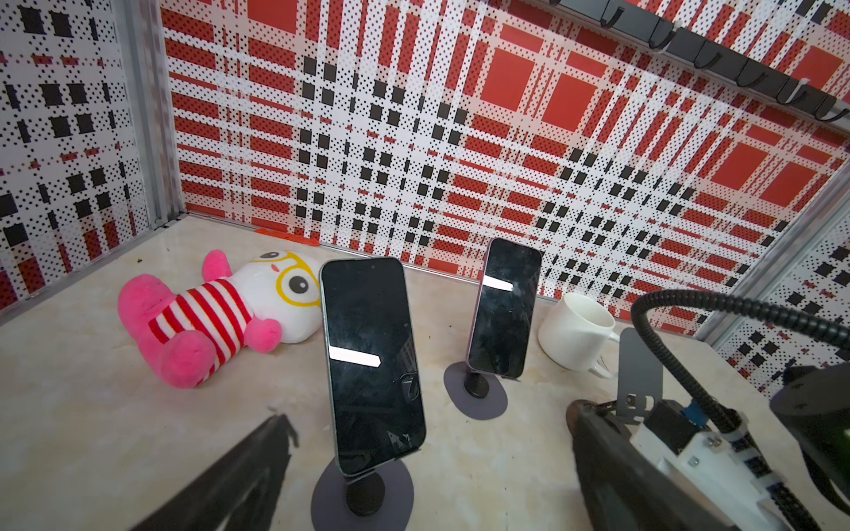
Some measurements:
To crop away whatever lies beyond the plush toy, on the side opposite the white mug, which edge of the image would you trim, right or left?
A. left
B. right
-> A
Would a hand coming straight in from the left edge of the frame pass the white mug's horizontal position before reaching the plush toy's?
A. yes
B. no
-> B
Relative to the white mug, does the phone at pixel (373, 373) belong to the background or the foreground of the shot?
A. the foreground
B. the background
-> A
